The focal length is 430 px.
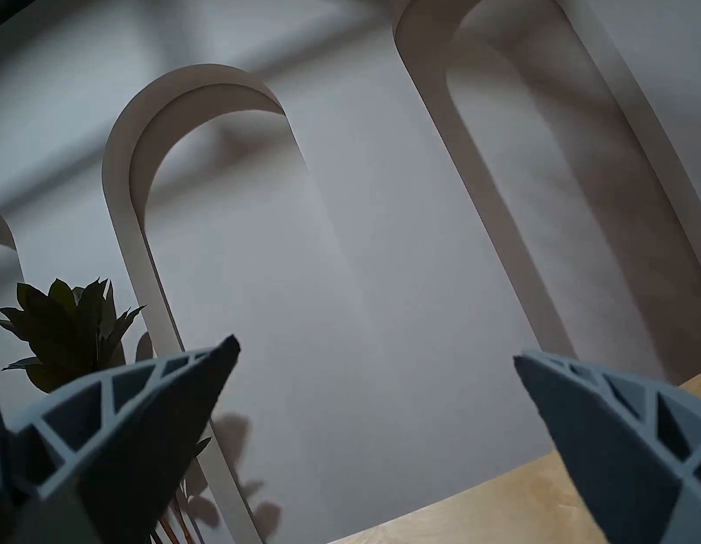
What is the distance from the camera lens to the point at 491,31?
1.695m

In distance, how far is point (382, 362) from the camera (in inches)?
65.69

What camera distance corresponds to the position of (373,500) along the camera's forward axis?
1.662m

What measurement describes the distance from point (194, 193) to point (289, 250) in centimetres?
49.6

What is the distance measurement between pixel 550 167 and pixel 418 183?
584 mm

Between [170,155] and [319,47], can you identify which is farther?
[170,155]

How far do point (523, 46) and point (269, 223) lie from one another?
1330mm

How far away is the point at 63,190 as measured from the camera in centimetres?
168.5

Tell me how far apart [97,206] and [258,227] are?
2.123ft

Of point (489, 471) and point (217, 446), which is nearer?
point (489, 471)

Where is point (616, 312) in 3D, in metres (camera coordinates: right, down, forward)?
(1.038, 0.173, 1.573)

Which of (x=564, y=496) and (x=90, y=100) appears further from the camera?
(x=90, y=100)

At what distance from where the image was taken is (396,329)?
152.0 cm

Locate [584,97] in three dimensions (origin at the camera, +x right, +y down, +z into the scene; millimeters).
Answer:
(981, -721, 1627)

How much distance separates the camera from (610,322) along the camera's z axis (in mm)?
1575

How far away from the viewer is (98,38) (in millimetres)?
1705

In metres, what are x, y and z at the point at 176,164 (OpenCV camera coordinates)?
(-0.768, -0.460, 1.834)

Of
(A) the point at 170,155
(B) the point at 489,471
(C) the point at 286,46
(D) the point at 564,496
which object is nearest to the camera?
(D) the point at 564,496

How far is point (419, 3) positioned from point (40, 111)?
1758mm

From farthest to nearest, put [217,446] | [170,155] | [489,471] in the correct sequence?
[170,155]
[217,446]
[489,471]

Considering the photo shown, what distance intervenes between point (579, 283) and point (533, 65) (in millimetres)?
938

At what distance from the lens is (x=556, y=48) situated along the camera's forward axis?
1652 mm

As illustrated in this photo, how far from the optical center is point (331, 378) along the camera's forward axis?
1.702 meters
